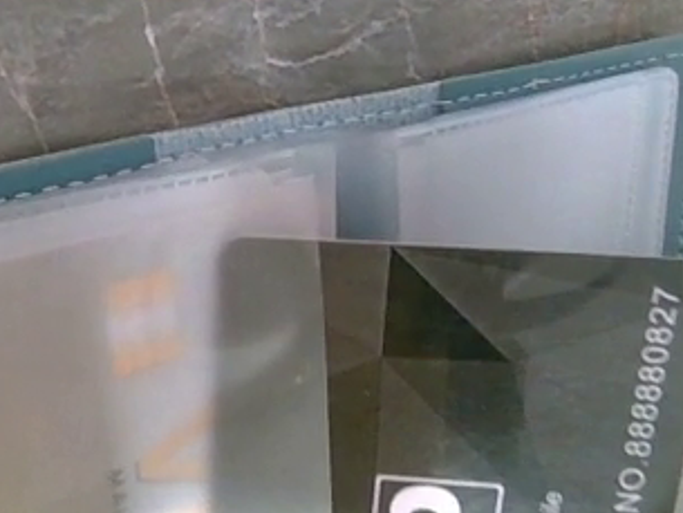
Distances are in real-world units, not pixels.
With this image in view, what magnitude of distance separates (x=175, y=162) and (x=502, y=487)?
0.055 m

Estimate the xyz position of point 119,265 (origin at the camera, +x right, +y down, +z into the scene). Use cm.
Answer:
(-2.4, 0.1, 9.5)

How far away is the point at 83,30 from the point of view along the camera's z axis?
9.4 centimetres

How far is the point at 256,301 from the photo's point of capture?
10.4 cm

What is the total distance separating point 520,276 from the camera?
0.102 metres

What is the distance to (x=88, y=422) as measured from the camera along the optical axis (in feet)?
0.315

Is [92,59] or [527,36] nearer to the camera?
[92,59]

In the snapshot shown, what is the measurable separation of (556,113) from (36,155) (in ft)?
0.251

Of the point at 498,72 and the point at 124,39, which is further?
the point at 498,72

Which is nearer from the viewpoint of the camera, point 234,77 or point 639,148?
point 234,77

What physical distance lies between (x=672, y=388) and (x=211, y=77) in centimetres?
6.3

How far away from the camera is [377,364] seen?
10.5 centimetres

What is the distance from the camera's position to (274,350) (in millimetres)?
105

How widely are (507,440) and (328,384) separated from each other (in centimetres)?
2.2

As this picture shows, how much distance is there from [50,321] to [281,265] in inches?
1.08

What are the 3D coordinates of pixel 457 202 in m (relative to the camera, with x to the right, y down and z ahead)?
(0.015, -0.007, 0.126)

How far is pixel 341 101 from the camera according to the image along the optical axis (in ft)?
0.388

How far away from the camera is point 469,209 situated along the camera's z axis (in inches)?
5.02

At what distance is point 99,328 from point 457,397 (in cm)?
4.2

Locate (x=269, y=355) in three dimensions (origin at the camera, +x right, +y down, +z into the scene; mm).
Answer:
(-9, 12, 105)

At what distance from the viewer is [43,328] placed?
9.1 cm
